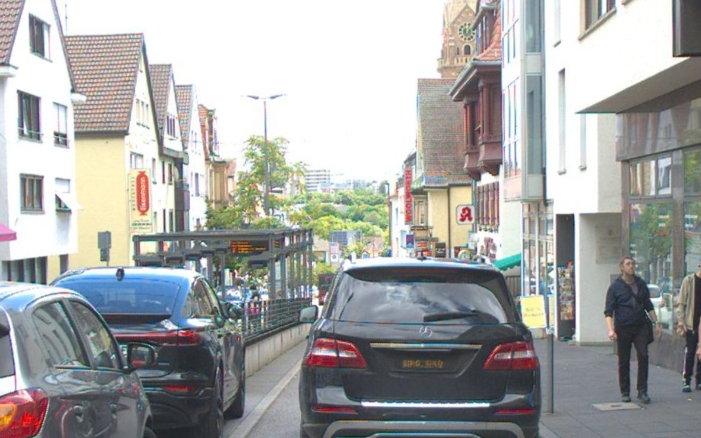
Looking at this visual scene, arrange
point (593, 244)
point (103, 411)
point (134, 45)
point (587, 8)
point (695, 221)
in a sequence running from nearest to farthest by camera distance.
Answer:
point (103, 411)
point (695, 221)
point (587, 8)
point (593, 244)
point (134, 45)

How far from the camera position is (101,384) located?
19.6 feet

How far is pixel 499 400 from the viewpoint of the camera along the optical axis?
9151 mm

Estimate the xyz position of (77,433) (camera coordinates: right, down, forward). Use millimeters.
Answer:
(-1248, 936, 5758)

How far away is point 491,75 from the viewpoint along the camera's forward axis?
44.8 m

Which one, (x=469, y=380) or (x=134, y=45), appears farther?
(x=134, y=45)

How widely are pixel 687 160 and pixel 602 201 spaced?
7.46 m

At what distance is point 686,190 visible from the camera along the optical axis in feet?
61.9

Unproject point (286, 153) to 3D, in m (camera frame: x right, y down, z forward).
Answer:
(-2.43, -2.38, 48.47)

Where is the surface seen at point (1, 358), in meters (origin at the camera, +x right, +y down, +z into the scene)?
(-1.56, 0.60, 5.67)

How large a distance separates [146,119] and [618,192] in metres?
44.7

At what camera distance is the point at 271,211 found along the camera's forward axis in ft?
160

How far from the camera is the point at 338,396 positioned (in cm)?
918

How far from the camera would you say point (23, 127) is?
142 ft

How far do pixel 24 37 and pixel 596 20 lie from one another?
26.1m

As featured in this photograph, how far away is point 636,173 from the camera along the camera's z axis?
22830 mm

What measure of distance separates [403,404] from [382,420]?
19 centimetres

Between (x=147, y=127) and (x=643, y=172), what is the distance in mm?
48851

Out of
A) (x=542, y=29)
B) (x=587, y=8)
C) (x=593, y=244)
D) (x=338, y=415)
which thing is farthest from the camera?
(x=542, y=29)

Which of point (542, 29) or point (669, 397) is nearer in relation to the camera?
point (669, 397)

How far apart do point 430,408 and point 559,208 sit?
75.7 feet

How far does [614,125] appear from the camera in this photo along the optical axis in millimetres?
26248
